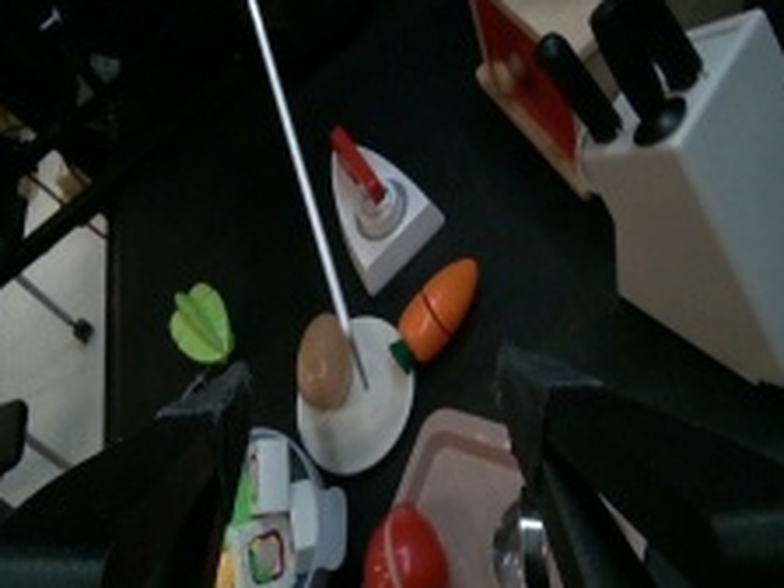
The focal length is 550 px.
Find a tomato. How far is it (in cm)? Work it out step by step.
Position in the image: (407, 568)
Edges: (365, 565), (446, 565)
Apparent size = 446 - 365 = 81 px
Physical size ≈ 4.8 cm
Depth = focal length * physical size / apparent size = 550 * 4.8 / 81 = 32.6 cm
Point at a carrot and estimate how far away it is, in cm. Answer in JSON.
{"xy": [435, 309], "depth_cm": 40.1}
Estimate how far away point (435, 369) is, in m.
0.416
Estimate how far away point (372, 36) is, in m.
0.621
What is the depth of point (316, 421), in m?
0.439
